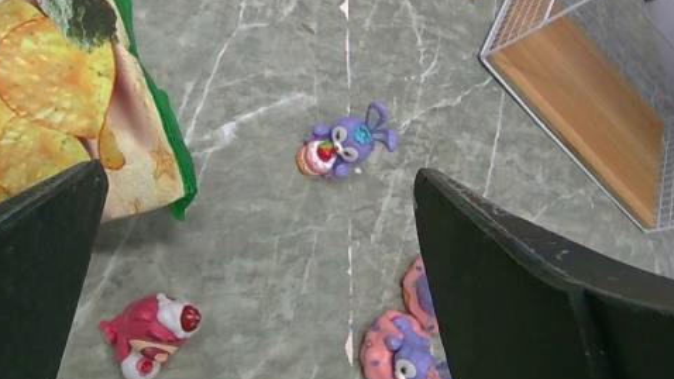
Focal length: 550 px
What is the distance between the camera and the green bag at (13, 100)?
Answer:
10.3 inches
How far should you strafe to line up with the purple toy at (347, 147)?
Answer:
right by 2.2 inches
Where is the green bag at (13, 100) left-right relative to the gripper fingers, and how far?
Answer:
left by 4.8 inches
